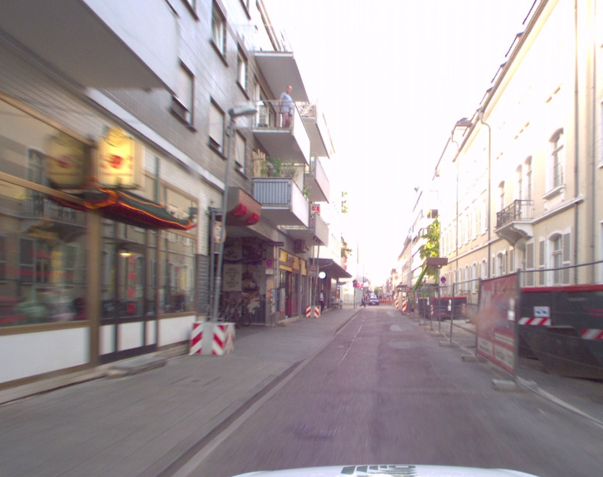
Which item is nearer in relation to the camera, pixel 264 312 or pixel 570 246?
pixel 570 246

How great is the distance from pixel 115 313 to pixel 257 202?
8085 millimetres

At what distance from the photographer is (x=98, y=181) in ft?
26.3

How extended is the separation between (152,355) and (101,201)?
3.41 metres

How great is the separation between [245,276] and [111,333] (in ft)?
42.5

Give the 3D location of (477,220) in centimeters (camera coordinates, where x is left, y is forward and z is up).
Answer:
(-1247, 3095, 124)

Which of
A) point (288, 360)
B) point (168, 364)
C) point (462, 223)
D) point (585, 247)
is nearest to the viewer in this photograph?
point (168, 364)

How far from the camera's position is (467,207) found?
114 ft

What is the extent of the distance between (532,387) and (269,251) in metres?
15.1

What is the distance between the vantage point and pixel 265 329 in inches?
715

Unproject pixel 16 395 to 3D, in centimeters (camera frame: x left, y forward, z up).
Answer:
(357, 623, -200)

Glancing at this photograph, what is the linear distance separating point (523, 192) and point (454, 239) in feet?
66.8

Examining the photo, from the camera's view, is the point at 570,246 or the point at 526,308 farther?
the point at 570,246

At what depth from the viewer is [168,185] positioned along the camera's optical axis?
10752 millimetres

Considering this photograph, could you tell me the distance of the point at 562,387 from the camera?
22.5ft

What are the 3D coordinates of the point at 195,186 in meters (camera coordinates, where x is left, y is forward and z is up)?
(2.58, 12.23, 1.22)

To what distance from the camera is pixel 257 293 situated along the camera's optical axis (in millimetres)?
21000

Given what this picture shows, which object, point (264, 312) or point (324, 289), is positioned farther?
point (324, 289)

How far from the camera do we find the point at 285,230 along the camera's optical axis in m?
22.5

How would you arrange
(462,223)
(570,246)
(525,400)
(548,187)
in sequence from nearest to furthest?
(525,400), (570,246), (548,187), (462,223)

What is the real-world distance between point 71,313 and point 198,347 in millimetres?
4073

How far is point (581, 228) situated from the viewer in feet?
48.3

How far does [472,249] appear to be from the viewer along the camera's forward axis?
3232 centimetres
